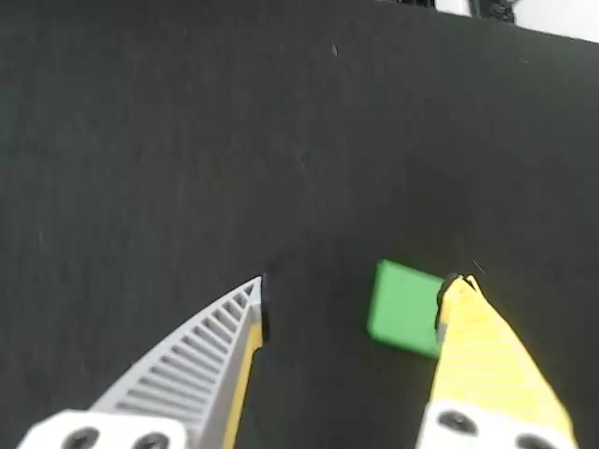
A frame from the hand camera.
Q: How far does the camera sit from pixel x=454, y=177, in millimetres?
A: 225 millimetres from the camera.
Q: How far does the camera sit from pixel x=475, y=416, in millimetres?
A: 73 millimetres from the camera.
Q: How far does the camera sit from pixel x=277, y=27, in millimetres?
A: 231 millimetres from the camera.
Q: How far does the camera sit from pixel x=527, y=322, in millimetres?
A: 210 millimetres from the camera.
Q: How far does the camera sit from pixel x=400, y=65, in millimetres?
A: 238 millimetres from the camera.
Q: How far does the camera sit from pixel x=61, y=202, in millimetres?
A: 188 millimetres from the camera.
